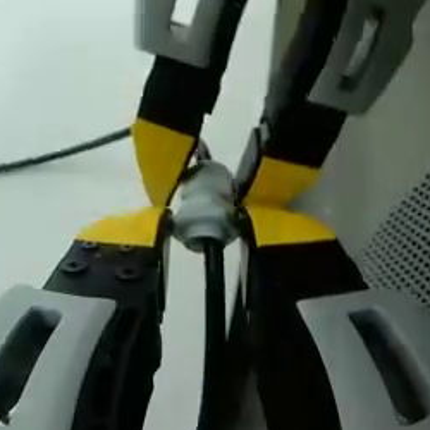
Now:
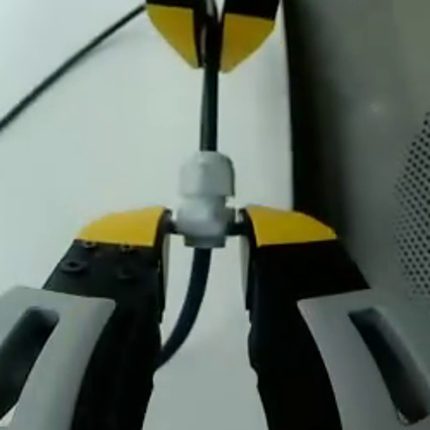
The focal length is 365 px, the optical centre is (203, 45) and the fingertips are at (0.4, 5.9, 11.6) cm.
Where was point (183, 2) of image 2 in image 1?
[184, 127]
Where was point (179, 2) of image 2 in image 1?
[180, 126]
